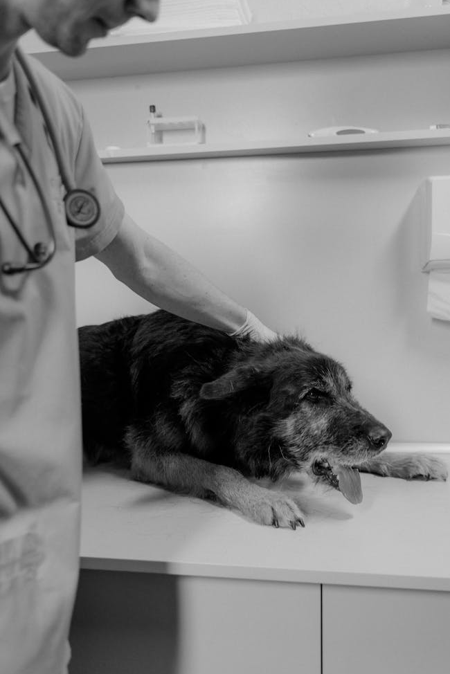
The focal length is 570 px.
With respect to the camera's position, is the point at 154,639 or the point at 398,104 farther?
the point at 398,104

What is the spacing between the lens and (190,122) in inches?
59.4

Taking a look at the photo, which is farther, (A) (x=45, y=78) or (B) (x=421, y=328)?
(B) (x=421, y=328)

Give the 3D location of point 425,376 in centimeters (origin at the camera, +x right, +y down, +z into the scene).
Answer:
(53, 10, 149)

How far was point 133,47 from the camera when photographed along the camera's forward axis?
146 cm

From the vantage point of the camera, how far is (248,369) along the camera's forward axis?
1171 mm

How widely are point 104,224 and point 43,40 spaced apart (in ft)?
1.09

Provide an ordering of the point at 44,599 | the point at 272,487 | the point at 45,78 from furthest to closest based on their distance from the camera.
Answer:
the point at 272,487 > the point at 45,78 > the point at 44,599

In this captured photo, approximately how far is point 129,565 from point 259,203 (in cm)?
103

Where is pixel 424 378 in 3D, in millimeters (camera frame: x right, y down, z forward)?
(528, 111, 1493)

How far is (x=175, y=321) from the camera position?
1347 mm

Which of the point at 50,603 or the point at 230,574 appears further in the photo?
the point at 230,574

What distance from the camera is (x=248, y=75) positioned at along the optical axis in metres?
1.58

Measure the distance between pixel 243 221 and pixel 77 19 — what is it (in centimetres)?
106

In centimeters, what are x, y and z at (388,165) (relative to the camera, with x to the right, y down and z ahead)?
(42, -45, 147)

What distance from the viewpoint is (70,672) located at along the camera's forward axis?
86cm

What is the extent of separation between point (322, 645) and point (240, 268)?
101 cm

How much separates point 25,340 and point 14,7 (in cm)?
31

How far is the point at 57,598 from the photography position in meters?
0.59

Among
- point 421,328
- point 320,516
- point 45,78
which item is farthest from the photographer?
point 421,328

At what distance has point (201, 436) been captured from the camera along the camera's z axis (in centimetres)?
122

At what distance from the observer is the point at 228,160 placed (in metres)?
1.54

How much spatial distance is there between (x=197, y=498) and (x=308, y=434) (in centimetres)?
26
